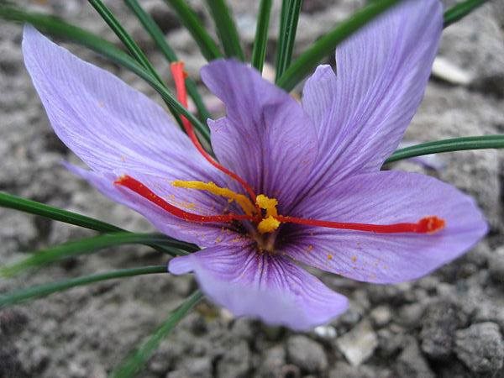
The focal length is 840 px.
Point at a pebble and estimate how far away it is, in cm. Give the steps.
Position in the image: (438, 329)
Edges: (434, 359), (443, 301)
Apparent size = sqrt((443 - 434)^2 + (359 - 301)^2) = 59 px
True size ≈ 1.2 cm
Distance from the camera = focal length * true size / apparent size = 840 * 1.2 / 59 = 17.1 cm
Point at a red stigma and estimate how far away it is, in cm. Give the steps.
Position in the image: (375, 228)
Edges: (275, 217), (443, 227)
Apparent size = sqrt((443 - 275)^2 + (227 - 217)^2) = 168 px
True size ≈ 2.5 cm
Distance from the camera = focal length * true size / apparent size = 840 * 2.5 / 168 = 12.5 cm
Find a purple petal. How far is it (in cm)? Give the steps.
Position in the image: (122, 139)
Edges: (23, 41), (221, 238)
Apparent size = sqrt((221 - 23)^2 + (238 - 41)^2) = 279 px
True size ≈ 4.8 cm
Distance from the camera = focal length * true size / apparent size = 840 * 4.8 / 279 = 14.5 cm
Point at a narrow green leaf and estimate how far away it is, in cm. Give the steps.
Position in the image: (448, 146)
Edges: (385, 161), (503, 139)
Apparent size = sqrt((503 - 385)^2 + (161 - 139)^2) = 120 px
True size ≈ 2.0 cm
Distance from the camera = focal length * true size / apparent size = 840 * 2.0 / 120 = 14.0 cm
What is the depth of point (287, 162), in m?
0.143
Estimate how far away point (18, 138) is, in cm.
22.5
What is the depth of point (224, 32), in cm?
13.3
